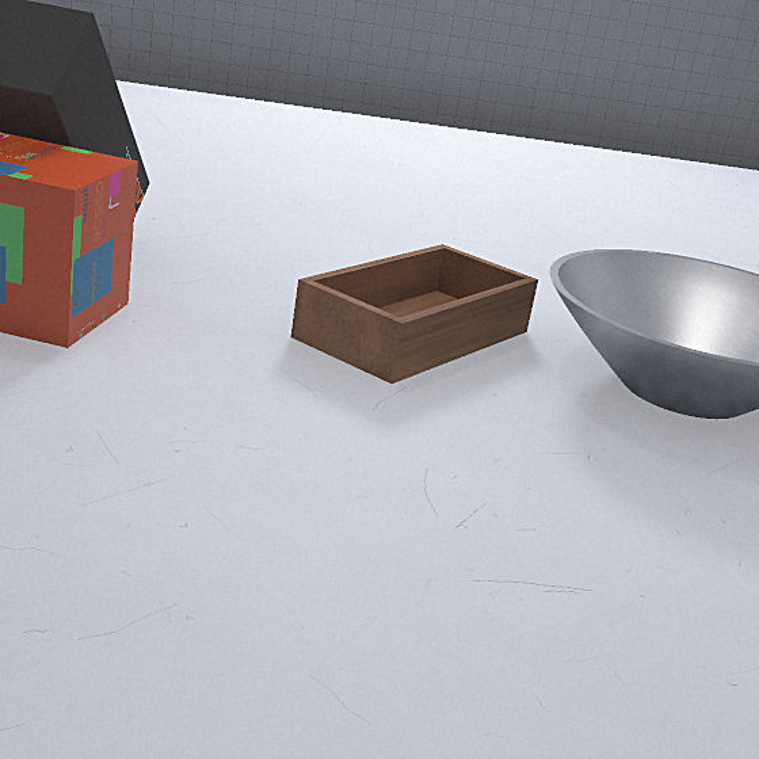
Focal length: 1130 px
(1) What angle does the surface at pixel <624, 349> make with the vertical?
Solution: approximately 43 degrees
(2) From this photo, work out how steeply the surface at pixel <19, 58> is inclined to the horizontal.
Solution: approximately 40 degrees
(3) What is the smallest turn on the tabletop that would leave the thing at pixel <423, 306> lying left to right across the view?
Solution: approximately 52 degrees
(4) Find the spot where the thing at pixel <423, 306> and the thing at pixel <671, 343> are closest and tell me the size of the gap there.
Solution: approximately 1.5 cm
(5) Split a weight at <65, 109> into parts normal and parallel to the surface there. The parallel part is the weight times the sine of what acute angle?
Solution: approximately 89 degrees
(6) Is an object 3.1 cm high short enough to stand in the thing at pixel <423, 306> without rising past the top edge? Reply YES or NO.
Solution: NO
